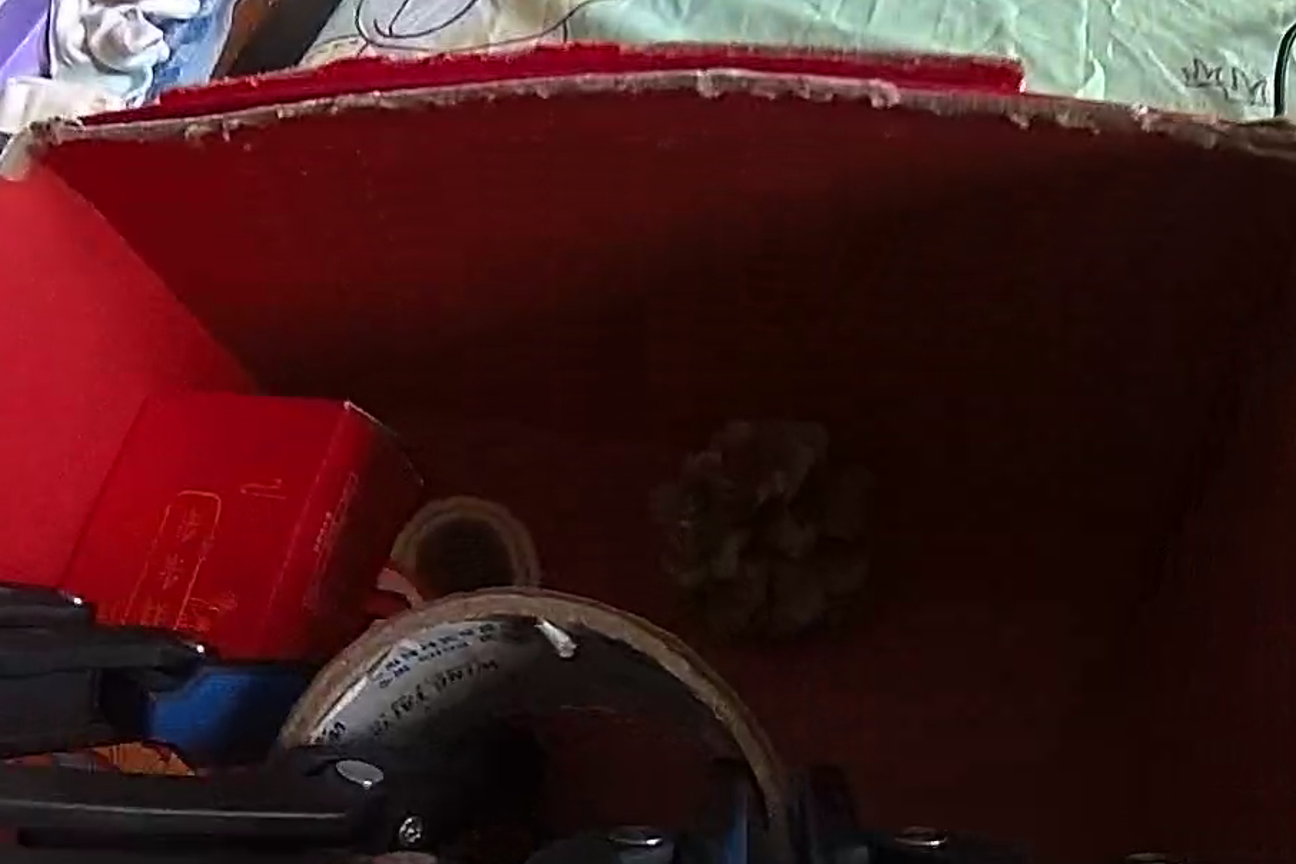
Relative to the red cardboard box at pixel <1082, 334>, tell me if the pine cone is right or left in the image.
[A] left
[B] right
[A] left
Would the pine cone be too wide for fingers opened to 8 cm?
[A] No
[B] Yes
[A] No
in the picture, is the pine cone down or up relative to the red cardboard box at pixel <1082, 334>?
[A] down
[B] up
[A] down
